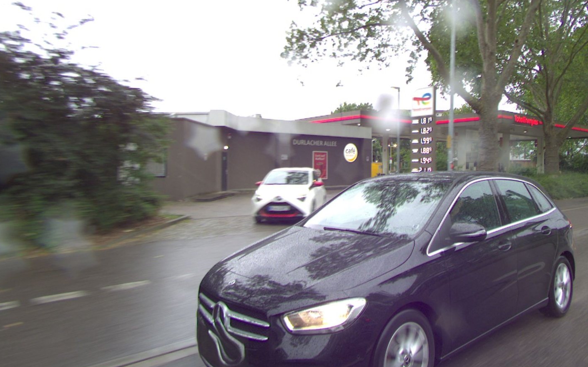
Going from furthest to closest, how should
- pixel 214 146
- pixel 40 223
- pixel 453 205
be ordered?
pixel 214 146
pixel 40 223
pixel 453 205

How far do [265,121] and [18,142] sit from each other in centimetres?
1690

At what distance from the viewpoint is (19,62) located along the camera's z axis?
798 centimetres

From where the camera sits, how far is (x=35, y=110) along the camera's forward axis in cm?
844

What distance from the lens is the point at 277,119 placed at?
25.3 meters

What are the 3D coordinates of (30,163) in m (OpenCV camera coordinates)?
(-5.18, -0.39, 8.52)

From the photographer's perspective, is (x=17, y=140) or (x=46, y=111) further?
(x=46, y=111)

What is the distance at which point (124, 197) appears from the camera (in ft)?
29.4

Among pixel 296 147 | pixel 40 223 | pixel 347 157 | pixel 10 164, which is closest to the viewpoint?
pixel 40 223

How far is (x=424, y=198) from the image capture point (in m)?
4.72

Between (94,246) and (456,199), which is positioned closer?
(456,199)

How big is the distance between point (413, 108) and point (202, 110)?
10957 mm

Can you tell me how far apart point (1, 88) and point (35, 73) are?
2.21 feet

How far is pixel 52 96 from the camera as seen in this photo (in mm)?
8310

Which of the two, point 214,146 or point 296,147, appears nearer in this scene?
point 214,146

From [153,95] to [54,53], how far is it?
200 cm

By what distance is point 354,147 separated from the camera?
29.6 metres

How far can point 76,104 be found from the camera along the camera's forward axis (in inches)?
322

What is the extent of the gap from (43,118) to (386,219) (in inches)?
270

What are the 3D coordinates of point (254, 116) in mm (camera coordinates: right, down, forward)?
(-2401, -4050, 25880)

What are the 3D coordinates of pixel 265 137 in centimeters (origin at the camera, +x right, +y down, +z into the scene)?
(-172, -273, 2537)

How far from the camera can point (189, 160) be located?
59.2 ft

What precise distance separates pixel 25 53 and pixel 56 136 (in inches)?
59.3
